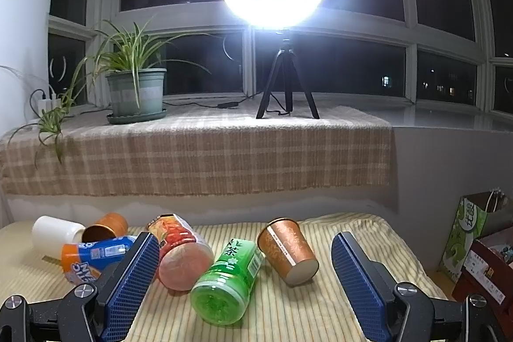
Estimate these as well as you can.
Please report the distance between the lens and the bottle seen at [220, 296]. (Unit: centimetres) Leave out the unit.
26.4
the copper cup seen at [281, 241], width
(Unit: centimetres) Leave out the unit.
5.9
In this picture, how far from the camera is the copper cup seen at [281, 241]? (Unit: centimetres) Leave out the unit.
35.9
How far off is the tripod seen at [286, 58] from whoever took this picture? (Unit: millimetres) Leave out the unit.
529
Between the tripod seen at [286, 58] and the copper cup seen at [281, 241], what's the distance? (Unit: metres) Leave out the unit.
0.368
